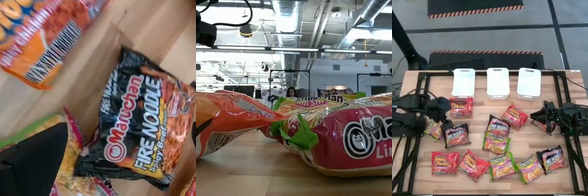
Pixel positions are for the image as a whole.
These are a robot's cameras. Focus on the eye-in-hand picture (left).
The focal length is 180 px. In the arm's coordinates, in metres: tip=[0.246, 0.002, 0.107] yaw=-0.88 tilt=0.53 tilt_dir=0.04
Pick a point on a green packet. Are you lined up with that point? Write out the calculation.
Green packet: at (71, 170)
Spot straight below the gripper: (100, 123)
Offset right in the picture ~ -0.027 m
Offset up in the picture ~ -0.045 m
Picture right, in the arm's axes = (cos(yaw), sin(yaw)) = (cos(-0.88), sin(-0.88)) = (0.637, -0.771)
Picture up, in the arm's axes = (-sin(yaw), cos(yaw)) = (0.771, 0.637)
Move = offset right * picture right + offset up * picture up = -0.027 * (0.637, -0.771) + (-0.045) * (0.771, 0.637) = (-0.052, -0.008) m
Target = tip + move = (0.246, 0.002) + (-0.052, -0.008) = (0.194, -0.006) m
Distance to move = sqrt((-0.052)**2 + (-0.008)**2) = 0.053 m
Lined up (within 0.02 m)? 0.053 >= 0.02, so no
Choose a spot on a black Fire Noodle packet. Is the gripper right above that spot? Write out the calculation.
Black Fire Noodle packet: at (142, 128)
Spot straight below the gripper: (100, 123)
Offset right in the picture ~ 0.042 m
Offset up in the picture ~ -0.005 m
Picture right, in the arm's axes = (cos(yaw), sin(yaw)) = (cos(-0.88), sin(-0.88)) = (0.637, -0.771)
Picture up, in the arm's axes = (-sin(yaw), cos(yaw)) = (0.771, 0.637)
Move = offset right * picture right + offset up * picture up = 0.042 * (0.637, -0.771) + (-0.005) * (0.771, 0.637) = (0.023, -0.036) m
Target = tip + move = (0.246, 0.002) + (0.023, -0.036) = (0.269, -0.034) m
Distance to move = sqrt(0.023**2 + (-0.036)**2) = 0.043 m
Lined up (within 0.02 m)? 0.043 >= 0.02, so no
